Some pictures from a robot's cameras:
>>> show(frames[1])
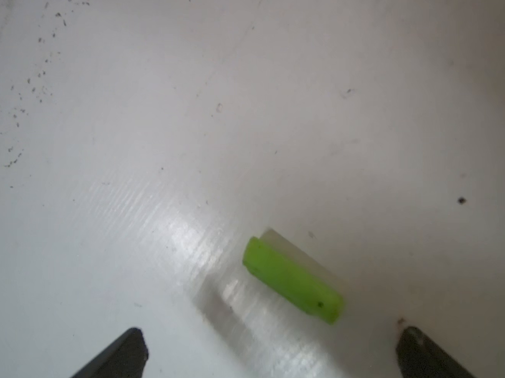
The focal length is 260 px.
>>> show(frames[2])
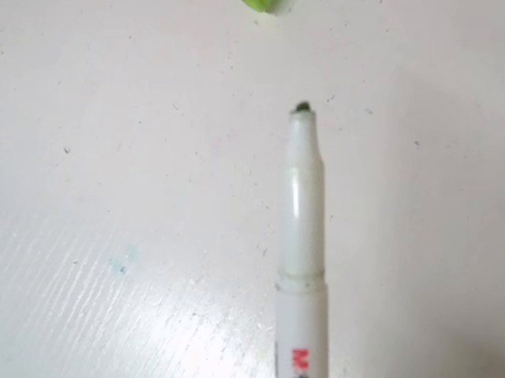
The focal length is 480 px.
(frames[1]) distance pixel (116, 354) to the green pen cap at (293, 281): 6.1 cm.
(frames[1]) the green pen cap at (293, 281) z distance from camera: 9.9 cm.
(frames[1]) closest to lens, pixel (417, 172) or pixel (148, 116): Pixel (417, 172).
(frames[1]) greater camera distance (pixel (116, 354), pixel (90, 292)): Pixel (90, 292).
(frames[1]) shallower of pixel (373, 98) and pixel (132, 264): Pixel (373, 98).
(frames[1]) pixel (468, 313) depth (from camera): 8.6 cm.
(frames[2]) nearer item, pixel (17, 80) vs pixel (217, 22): Pixel (217, 22).
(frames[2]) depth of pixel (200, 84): 17.9 cm.
